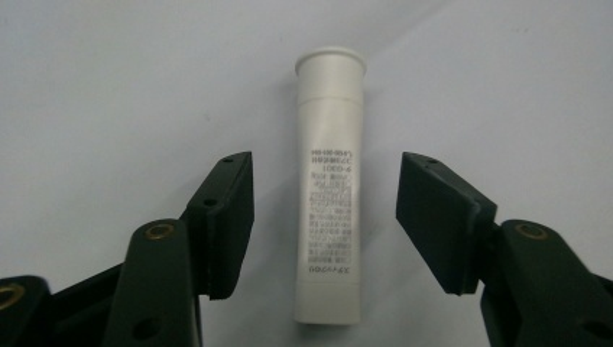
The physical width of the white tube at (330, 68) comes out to 2 cm.
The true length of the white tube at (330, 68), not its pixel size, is 9 cm.
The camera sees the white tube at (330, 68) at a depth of 11 cm.
